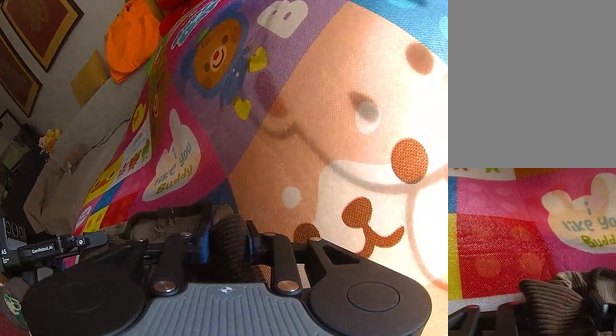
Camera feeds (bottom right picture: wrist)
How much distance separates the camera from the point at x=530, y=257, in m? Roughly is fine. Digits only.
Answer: 0.20
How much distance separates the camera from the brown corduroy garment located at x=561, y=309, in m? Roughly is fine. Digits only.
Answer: 0.13
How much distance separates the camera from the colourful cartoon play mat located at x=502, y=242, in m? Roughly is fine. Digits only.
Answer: 0.19
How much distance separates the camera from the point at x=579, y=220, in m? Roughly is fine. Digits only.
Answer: 0.27
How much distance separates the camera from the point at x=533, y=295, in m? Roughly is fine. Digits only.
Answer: 0.13
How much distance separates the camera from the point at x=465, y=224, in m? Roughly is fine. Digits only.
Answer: 0.19
